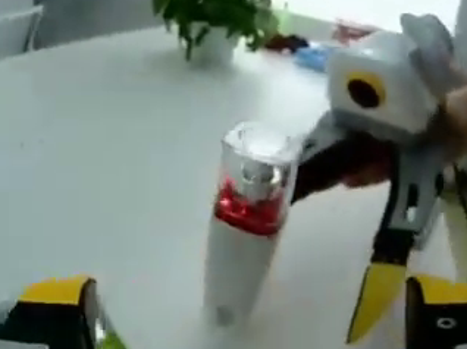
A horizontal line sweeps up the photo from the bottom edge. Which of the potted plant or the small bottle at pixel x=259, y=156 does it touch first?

The small bottle.

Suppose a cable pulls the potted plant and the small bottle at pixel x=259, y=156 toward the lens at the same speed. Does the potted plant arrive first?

No.

